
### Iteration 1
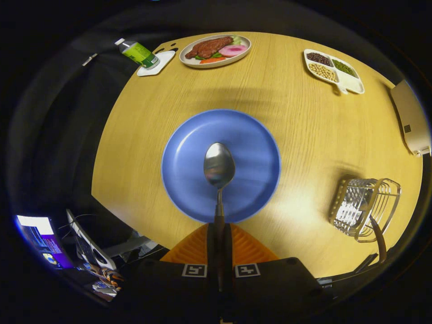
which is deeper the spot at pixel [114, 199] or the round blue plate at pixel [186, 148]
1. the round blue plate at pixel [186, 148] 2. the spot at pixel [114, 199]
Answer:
2. the spot at pixel [114, 199]
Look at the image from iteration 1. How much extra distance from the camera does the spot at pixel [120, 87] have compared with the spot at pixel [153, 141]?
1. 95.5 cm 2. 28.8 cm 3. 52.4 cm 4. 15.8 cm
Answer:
2. 28.8 cm

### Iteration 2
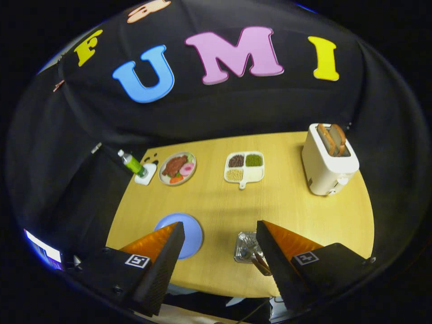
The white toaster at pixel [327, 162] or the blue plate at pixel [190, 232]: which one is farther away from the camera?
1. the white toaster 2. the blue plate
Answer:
2. the blue plate
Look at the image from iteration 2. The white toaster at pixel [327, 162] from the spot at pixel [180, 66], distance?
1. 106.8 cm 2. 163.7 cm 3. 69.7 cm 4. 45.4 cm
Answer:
3. 69.7 cm
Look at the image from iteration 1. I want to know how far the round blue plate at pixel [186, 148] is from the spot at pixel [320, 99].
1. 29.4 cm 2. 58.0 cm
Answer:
1. 29.4 cm
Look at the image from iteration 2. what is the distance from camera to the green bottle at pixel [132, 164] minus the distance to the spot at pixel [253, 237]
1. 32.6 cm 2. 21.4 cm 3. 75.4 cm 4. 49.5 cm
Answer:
1. 32.6 cm
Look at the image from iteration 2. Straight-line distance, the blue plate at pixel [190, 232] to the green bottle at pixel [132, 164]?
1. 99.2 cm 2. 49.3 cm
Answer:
2. 49.3 cm
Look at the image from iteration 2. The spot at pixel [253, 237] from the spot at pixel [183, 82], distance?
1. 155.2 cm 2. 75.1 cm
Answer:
2. 75.1 cm
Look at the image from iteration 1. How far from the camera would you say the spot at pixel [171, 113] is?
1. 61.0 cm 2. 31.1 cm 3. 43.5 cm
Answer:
2. 31.1 cm
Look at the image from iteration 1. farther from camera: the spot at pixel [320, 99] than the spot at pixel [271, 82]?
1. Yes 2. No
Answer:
2. No
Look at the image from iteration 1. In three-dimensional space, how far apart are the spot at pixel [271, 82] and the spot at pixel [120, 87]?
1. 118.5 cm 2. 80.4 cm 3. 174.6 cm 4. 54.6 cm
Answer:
2. 80.4 cm
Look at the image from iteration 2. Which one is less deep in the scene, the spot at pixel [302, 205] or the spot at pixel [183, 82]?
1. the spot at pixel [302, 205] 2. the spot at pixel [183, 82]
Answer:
1. the spot at pixel [302, 205]
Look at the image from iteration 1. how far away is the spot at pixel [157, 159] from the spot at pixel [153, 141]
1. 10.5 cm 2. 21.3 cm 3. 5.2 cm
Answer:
3. 5.2 cm
